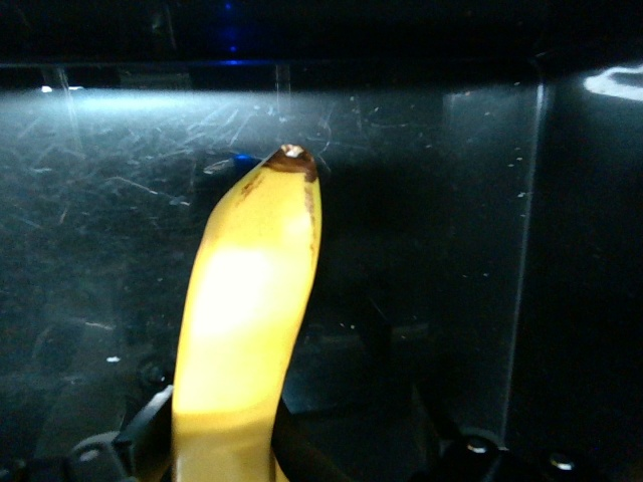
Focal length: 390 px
i need the depth for the banana at pixel x=251, y=300
Roughly is fine. Reply in plain English.
Answer: Around 11 cm.
Give me the range from the camera to pixel x=410, y=415. Roughly is fine. Reply in plain English.
Answer: About 18 cm from the camera.
So how far is pixel x=337, y=117 from pixel x=465, y=412? Roughly is fine. Reply in plain English.
Answer: roughly 14 cm
